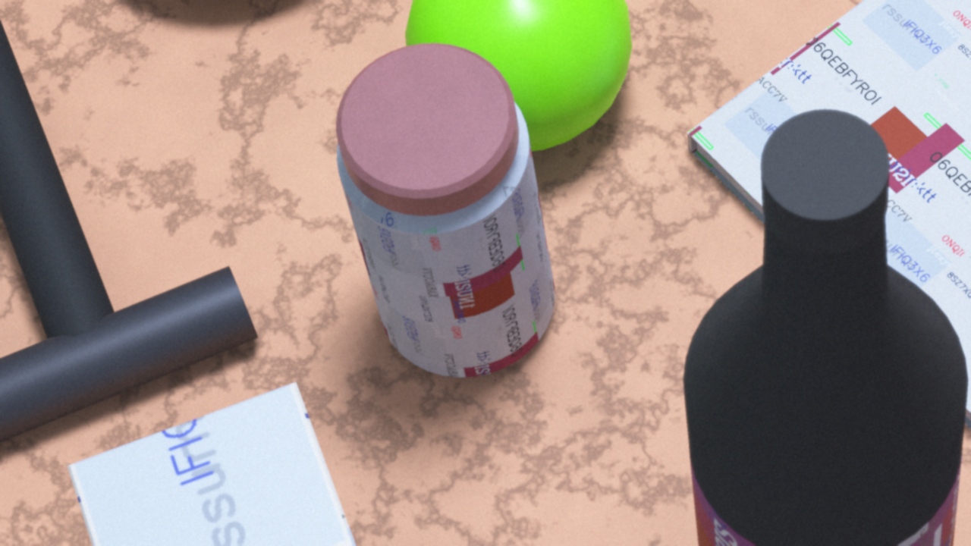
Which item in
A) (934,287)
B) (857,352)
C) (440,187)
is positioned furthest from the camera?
(934,287)

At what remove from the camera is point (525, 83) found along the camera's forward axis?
3.246 ft

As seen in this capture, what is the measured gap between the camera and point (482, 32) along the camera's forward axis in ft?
3.243

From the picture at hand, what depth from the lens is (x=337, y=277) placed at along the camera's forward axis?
1.029 meters

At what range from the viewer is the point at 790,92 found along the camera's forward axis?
40.59 inches

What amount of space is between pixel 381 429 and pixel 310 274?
0.067 m

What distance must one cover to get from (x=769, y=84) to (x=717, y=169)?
3.5 centimetres

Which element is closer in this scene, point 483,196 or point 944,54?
point 483,196

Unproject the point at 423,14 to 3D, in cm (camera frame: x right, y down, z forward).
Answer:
(-2.1, -8.8, 100.4)

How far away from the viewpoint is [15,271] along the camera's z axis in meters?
1.043

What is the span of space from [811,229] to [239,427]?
0.170m

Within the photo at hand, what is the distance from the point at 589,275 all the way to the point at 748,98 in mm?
85

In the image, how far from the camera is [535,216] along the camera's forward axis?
0.948m

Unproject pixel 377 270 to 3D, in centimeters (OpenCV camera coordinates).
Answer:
(-3.5, -0.1, 95.2)

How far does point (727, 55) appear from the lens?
1056 millimetres

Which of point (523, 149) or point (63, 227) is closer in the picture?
point (523, 149)

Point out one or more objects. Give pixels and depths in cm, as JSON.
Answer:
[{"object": "bottle", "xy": [825, 367], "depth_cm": 73.7}]

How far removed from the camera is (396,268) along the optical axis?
93.8 cm
